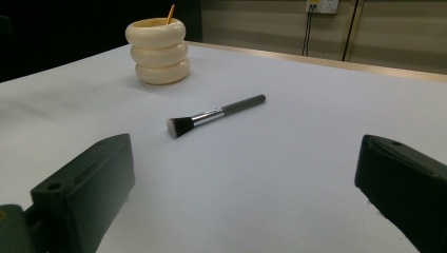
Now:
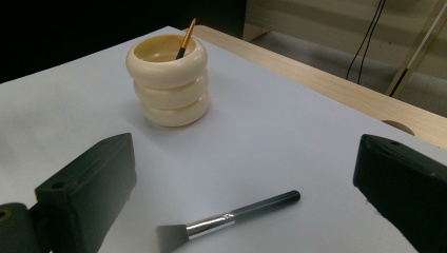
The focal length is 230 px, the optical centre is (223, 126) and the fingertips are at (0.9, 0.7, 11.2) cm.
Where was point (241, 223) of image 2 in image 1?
[229, 115]
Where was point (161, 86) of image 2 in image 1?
[152, 46]
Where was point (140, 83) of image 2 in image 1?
[136, 47]
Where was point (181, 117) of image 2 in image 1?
[169, 75]
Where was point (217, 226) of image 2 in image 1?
[213, 115]
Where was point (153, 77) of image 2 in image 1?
[147, 38]
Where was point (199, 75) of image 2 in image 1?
[180, 42]
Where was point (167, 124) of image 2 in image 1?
[158, 82]
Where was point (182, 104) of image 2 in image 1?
[169, 63]
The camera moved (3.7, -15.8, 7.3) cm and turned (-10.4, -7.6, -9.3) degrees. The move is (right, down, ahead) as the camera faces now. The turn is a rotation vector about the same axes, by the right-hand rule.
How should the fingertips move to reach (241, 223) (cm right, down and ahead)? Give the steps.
Match in image 1: (229, 115)
Lens distortion: small
Corrected for the turn = (229, 115) rotated by (10.4, 7.6, 9.3) degrees = (266, 76)
Disparity in y = 76 - 223 = -147 px
Pixels from centre = 76 - 126 = -50 px
Depth = (focal length × move down - pixels from centre × move ahead) / disparity = (230 × (-15.8) - (-50) × 7.3) / (-147) = (-3634 - (-365)) / (-147) = -3269 / (-147) = 22.2 cm
Right of the camera = (x - centre x) × depth / focal length = (241 - 223) × 22.2 / 230 = 1.7 cm
Down from the camera = (y - centre y) × depth / focal length = (223 - 126) × 22.2 / 230 = 9.4 cm
Offset = (right, down, depth) - fingertips = (1.7, 9.4, 22.2) - (0.9, 0.7, 11.2) = (0.8, 8.7, 11.0) cm
Would the fingertips close on that exact spot? no
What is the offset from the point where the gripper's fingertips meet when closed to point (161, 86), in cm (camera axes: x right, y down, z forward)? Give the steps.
Match in image 1: (152, 46)
Lens distortion: small
Corrected for the turn = (152, 46) rotated by (10.4, 7.6, 9.3) degrees = (197, -10)
Disparity in y = -10 - 86 = -96 px
Pixels from centre = -10 - 126 = -136 px
Depth = (focal length × move down - pixels from centre × move ahead) / disparity = (230 × (-15.8) - (-136) × 7.3) / (-96) = (-3634 - (-992.8)) / (-96) = -2641.2 / (-96) = 27.5 cm
Right of the camera = (x - centre x) × depth / focal length = (161 - 223) × 27.5 / 230 = -7.4 cm
Down from the camera = (y - centre y) × depth / focal length = (86 - 126) × 27.5 / 230 = -4.8 cm
Offset = (right, down, depth) - fingertips = (-7.4, -4.8, 27.5) - (0.9, 0.7, 11.2) = (-8.3, -5.5, 16.3) cm
Would the fingertips close on that exact spot? no
